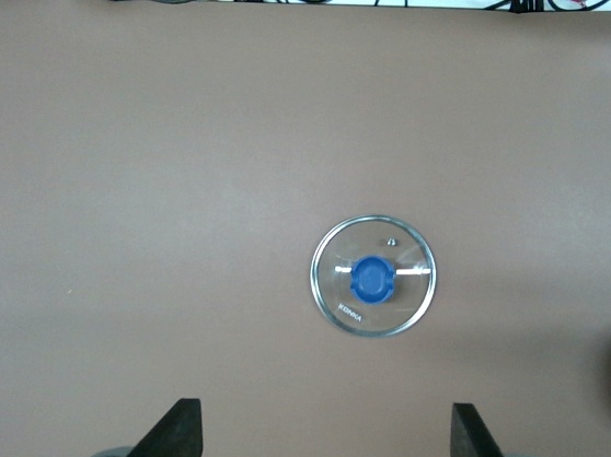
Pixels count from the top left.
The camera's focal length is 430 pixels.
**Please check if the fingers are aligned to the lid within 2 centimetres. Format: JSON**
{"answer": false}

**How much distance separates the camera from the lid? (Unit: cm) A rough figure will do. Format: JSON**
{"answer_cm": 54}

